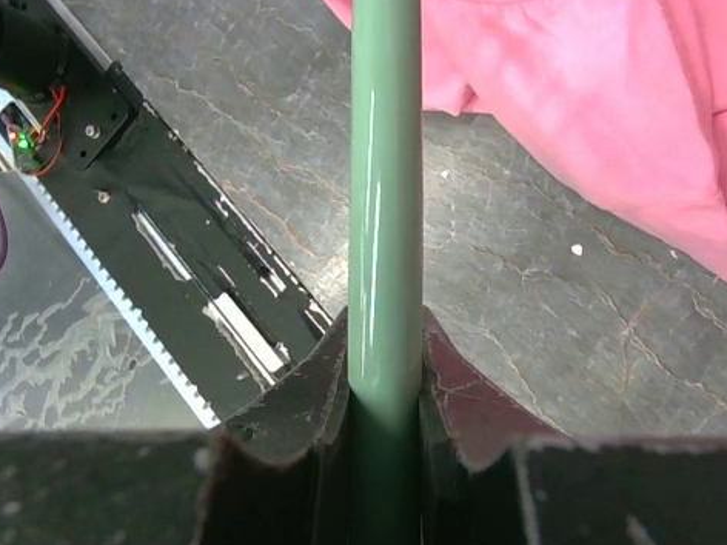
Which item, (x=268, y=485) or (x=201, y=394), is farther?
(x=201, y=394)

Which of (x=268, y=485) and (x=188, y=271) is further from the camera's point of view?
(x=188, y=271)

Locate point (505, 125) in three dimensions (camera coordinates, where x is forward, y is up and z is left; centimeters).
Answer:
(34.4, 8.6, -8.3)

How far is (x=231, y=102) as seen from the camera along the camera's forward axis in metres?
0.451

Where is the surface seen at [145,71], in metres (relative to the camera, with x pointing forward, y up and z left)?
(0.479, 0.159, 0.172)

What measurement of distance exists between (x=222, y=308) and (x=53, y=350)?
0.162 meters

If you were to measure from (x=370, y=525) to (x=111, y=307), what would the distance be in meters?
0.440

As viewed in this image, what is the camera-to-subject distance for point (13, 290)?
516 millimetres

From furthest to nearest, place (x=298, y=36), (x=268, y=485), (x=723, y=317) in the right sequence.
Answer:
1. (x=298, y=36)
2. (x=723, y=317)
3. (x=268, y=485)

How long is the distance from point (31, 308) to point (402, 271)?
0.503 meters

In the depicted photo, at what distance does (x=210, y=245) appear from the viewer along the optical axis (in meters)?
0.453

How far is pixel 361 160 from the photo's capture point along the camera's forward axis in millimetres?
94

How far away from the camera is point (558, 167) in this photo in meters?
0.341

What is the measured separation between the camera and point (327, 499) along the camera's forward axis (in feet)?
0.213

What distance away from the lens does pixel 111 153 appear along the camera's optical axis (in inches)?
19.14

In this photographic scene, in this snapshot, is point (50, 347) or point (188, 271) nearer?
point (188, 271)

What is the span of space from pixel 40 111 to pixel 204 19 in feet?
0.528

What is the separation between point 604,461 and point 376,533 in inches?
2.47

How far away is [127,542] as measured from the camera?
0.032 metres

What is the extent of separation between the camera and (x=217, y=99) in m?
0.455

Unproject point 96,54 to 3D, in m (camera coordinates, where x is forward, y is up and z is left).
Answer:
(0.495, 0.179, 0.218)

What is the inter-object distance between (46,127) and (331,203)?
256mm

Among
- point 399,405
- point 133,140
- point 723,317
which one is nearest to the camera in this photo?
point 399,405
